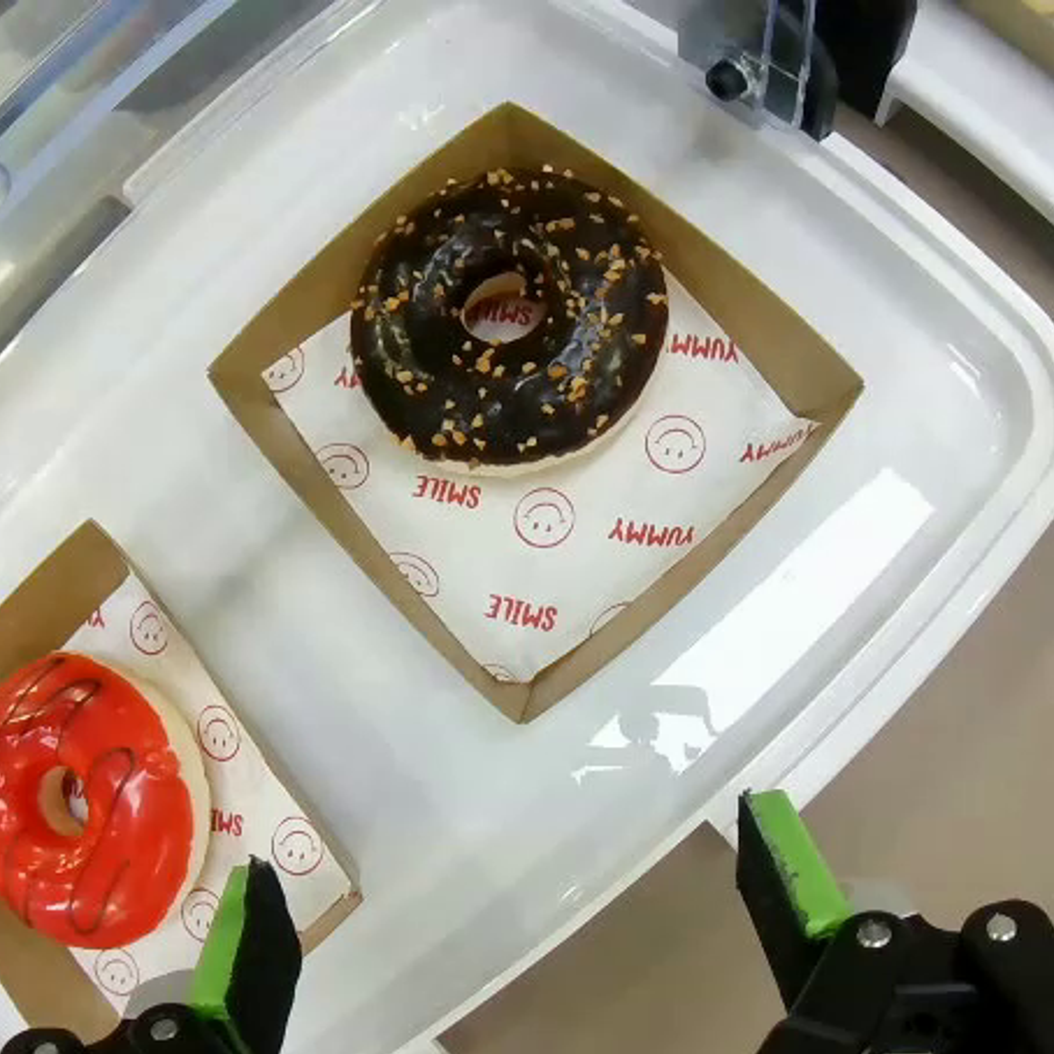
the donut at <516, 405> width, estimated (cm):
9
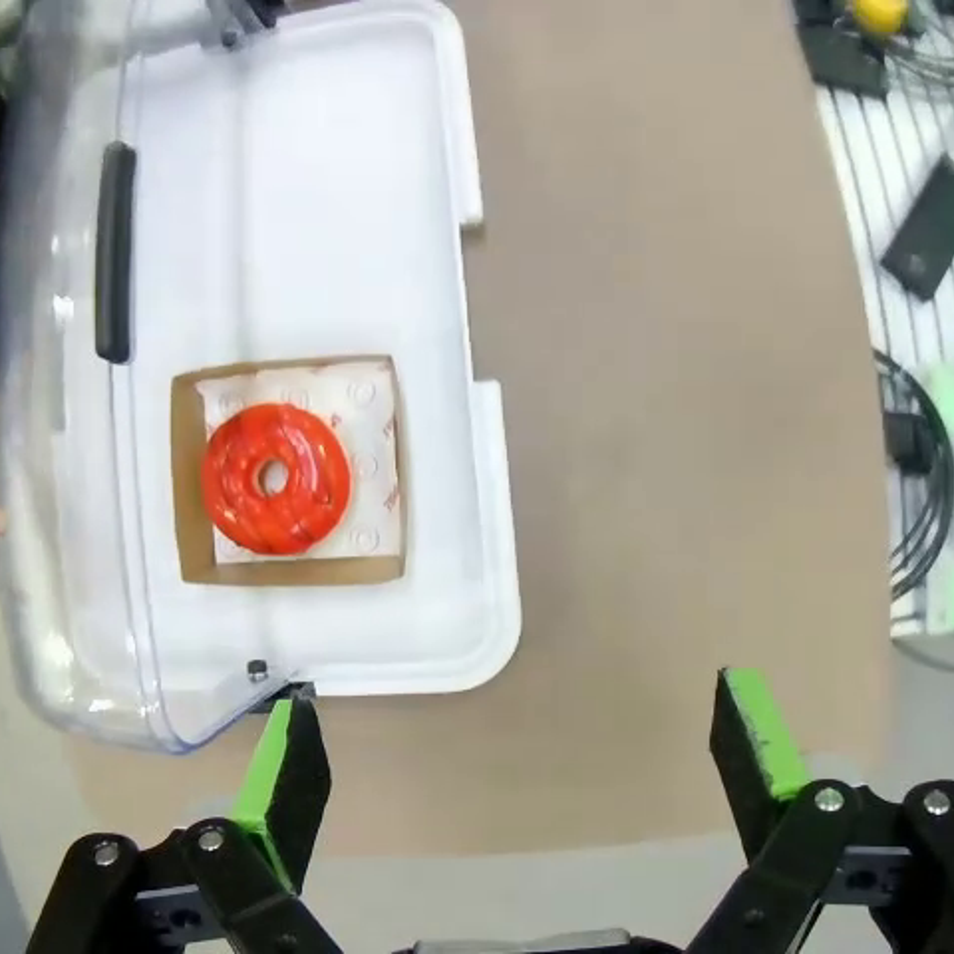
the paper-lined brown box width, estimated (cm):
14
